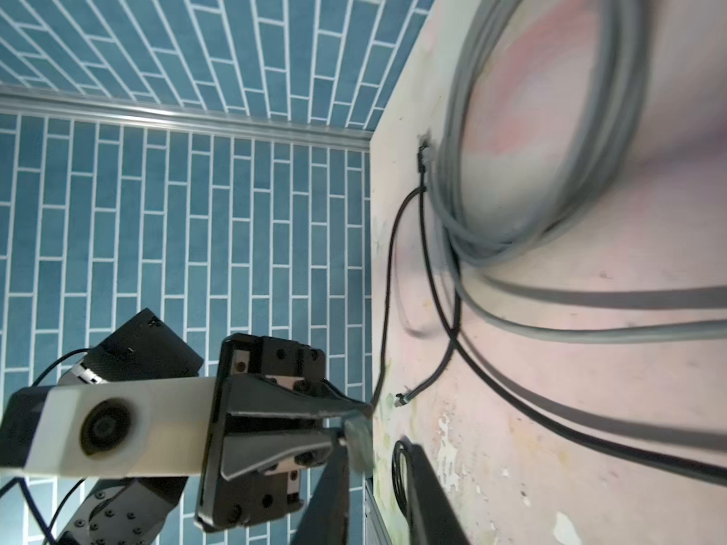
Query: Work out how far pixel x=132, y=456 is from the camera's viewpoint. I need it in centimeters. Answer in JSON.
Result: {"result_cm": 12.1}
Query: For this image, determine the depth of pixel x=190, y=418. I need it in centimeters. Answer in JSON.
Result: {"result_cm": 14.6}
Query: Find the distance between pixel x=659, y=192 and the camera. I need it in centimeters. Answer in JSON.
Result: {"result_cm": 13.1}
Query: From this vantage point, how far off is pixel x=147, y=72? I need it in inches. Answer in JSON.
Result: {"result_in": 21.4}
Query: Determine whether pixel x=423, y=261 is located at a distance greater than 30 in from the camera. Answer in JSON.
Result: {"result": false}
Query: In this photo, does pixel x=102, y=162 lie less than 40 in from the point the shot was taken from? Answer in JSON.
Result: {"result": true}
